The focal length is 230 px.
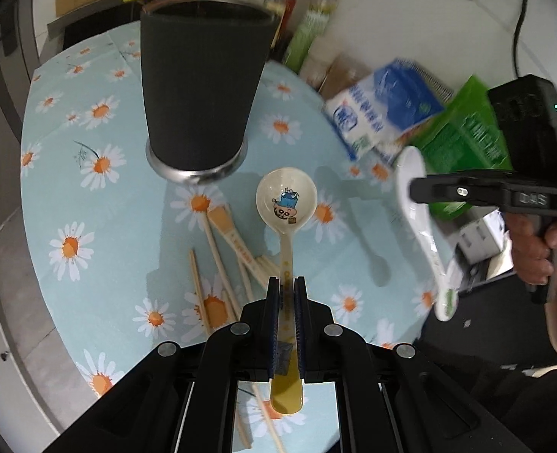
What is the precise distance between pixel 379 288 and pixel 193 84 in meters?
0.266

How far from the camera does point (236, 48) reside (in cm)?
11.5

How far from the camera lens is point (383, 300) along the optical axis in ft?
0.788

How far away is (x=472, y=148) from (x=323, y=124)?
229 millimetres

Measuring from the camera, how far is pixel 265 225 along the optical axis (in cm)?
23.6

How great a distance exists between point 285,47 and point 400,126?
26.3 centimetres

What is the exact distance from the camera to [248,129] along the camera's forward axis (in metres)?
0.282

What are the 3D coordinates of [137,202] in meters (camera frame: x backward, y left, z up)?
(-0.205, 0.143, 0.024)

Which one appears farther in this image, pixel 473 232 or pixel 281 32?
pixel 473 232

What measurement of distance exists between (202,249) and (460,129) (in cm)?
35.6

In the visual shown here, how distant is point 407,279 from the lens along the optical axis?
26.2 cm

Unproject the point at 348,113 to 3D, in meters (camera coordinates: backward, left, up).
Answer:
(-0.307, -0.102, 0.167)

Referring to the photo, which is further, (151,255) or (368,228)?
(368,228)

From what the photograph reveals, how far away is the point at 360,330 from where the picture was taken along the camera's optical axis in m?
0.219

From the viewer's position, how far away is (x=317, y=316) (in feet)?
0.297

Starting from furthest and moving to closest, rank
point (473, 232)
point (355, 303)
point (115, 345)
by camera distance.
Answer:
point (473, 232) > point (355, 303) > point (115, 345)

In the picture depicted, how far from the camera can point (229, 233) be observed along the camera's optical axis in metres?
0.212
